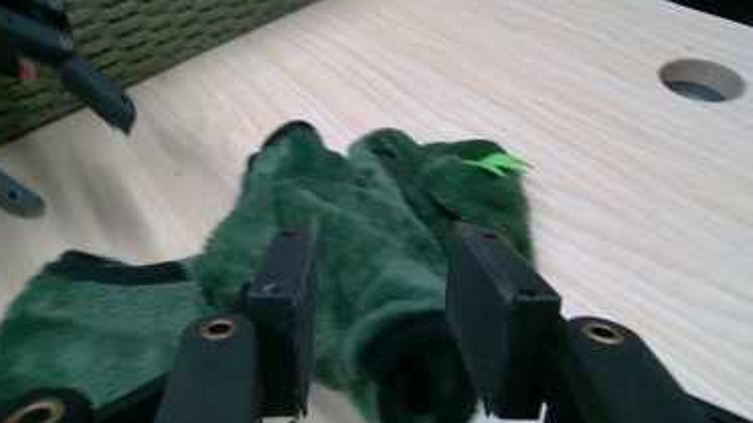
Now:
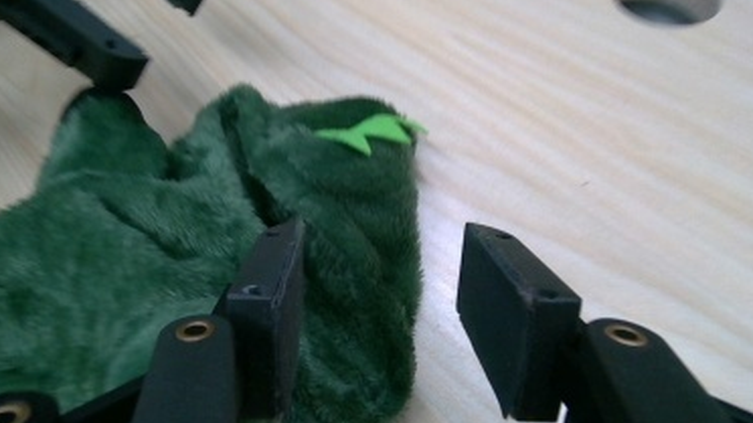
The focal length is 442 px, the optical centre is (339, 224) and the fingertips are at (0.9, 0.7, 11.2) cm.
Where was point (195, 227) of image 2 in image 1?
[384, 220]
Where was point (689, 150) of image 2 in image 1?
[730, 191]
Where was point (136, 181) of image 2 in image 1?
[340, 185]
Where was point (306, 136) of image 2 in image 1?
[458, 161]
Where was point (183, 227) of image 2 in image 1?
[377, 219]
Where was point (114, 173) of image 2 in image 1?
[322, 179]
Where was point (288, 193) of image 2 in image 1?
[451, 198]
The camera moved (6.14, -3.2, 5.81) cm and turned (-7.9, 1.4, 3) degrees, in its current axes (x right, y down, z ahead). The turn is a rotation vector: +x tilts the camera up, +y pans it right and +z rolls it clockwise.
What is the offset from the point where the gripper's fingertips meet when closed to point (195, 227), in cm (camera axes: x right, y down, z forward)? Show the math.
In image 1: (384, 220)
Lens distortion: small
With the camera's turn undone = (384, 220) rotated by (7.9, -1.4, -3) degrees = (372, 157)
Parallax in x = 372 - 195 = 177 px
Pixels from centre = 372 - 339 = 33 px
Depth = (focal length * move right - pixels from centre * move ahead) / parallax = (442 * 6.14 - 33 * 5.81) / 177 = (2713.88 - 191.73) / 177 = 2522.15 / 177 = 14.2 cm
Right of the camera = (x - centre x) * depth / focal length = (195 - 339) * 14.2 / 442 = -4.6 cm
Down from the camera = (y - centre y) * depth / focal length = (227 - 224) * 14.2 / 442 = 0.1 cm
Offset = (right, down, depth) - fingertips = (-4.6, 0.1, 14.2) - (0.9, 0.7, 11.2) = (-5.5, -0.6, 3.0) cm
Between the fingers? no
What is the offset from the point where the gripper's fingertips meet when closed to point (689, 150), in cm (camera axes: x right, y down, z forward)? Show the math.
In image 1: (730, 191)
Lens distortion: small
With the camera's turn undone = (730, 191) rotated by (7.9, -1.4, -3) degrees = (716, 110)
Parallax in y = 110 - 150 = -40 px
Pixels from centre = 110 - 224 = -114 px
Depth = (focal length * move down - pixels from centre * move ahead) / parallax = (442 * (-3.2) - (-114) * 5.81) / (-40) = (-1414.4 - (-662.34)) / (-40) = -752.06 / (-40) = 18.8 cm
Right of the camera ~ 15.1 cm
Down from the camera ~ -3.2 cm
Offset = (right, down, depth) - fingertips = (15.1, -3.2, 18.8) - (0.9, 0.7, 11.2) = (14.2, -3.9, 7.6) cm
Between the fingers? no
